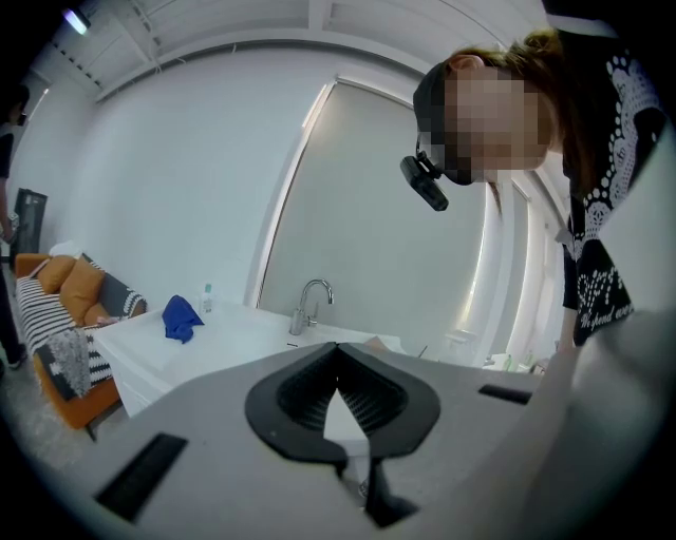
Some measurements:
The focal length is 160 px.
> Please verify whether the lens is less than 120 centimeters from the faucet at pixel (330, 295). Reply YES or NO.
YES.
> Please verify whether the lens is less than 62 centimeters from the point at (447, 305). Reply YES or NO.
NO.
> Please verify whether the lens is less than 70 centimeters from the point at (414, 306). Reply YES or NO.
NO.
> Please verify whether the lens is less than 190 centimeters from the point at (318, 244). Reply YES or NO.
YES.
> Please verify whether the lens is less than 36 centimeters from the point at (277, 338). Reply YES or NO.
NO.
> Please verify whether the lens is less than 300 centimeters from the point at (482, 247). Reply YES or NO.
YES.
